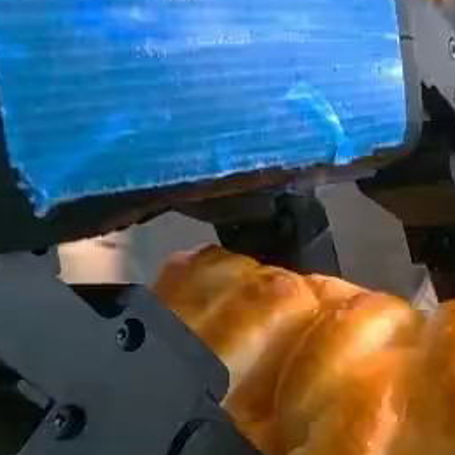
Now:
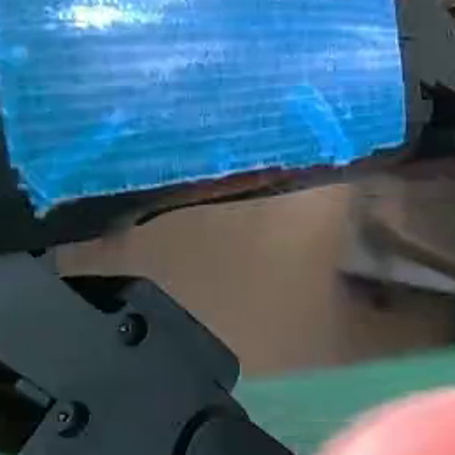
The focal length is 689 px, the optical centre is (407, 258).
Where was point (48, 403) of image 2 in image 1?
on the gripper
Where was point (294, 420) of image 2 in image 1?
out of view
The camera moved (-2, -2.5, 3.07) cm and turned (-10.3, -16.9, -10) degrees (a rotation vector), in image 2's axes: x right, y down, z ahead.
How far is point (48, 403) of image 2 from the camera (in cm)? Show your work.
Same point in image 1: it moves with the camera, so can't triangulate
Estimated depth: about 7.4 cm
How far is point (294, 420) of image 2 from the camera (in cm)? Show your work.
Same point in image 1: out of view, so can't triangulate
Estimated depth: about 41.1 cm
